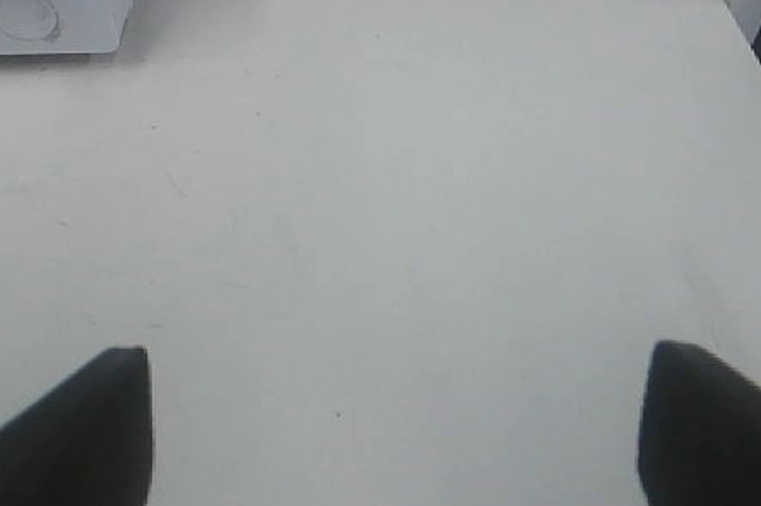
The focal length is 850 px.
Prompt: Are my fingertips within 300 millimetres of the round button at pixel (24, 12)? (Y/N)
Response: N.

